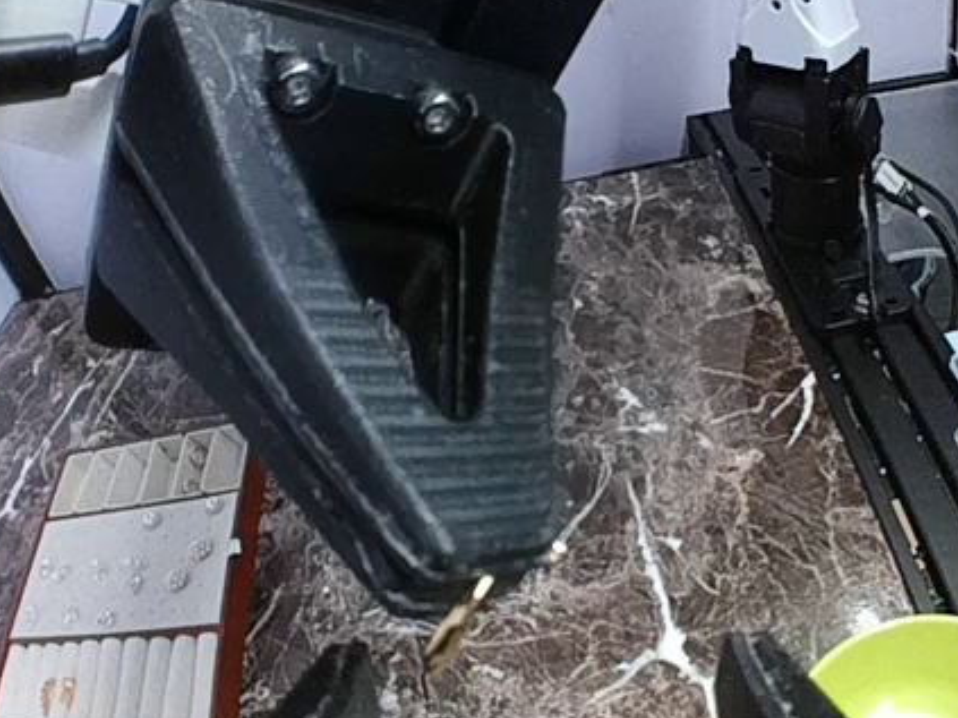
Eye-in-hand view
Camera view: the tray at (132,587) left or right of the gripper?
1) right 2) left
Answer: 2) left
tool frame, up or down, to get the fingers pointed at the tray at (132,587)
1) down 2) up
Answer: 1) down
